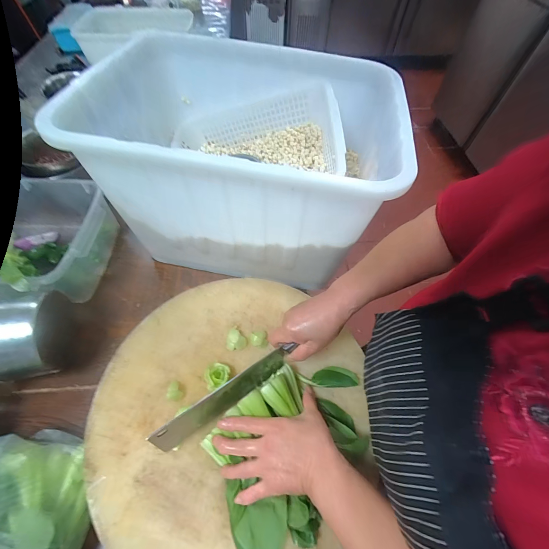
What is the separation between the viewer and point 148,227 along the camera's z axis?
1.605 ft

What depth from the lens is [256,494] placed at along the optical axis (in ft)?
0.99

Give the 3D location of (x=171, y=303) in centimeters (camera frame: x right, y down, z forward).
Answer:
(-17.9, 5.0, 45.9)

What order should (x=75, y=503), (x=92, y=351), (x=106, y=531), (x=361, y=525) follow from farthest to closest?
(x=92, y=351)
(x=75, y=503)
(x=106, y=531)
(x=361, y=525)

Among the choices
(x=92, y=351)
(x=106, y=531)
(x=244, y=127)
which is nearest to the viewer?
(x=106, y=531)

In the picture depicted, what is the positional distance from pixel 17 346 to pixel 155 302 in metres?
0.21

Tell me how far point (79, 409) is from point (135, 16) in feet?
4.55

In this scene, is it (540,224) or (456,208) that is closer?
(540,224)

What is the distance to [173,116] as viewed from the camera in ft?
1.94

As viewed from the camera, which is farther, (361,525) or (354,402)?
(354,402)

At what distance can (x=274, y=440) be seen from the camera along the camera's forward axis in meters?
0.31

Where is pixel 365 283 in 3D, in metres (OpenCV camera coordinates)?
(0.117, 0.011, 0.339)

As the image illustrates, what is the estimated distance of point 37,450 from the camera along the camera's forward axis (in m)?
0.35

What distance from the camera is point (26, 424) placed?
43.3 cm

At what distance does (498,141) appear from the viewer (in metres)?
1.38

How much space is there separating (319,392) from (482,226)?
0.981 feet

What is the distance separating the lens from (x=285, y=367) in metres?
0.39

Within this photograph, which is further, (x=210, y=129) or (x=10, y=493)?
(x=210, y=129)

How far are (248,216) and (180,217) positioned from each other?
12.5 centimetres

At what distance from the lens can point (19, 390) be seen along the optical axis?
1.530 ft

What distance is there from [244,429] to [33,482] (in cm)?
27.1

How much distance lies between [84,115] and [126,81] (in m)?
0.15

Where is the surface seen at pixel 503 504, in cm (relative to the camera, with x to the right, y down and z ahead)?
(12.5, 12.6, 14.5)
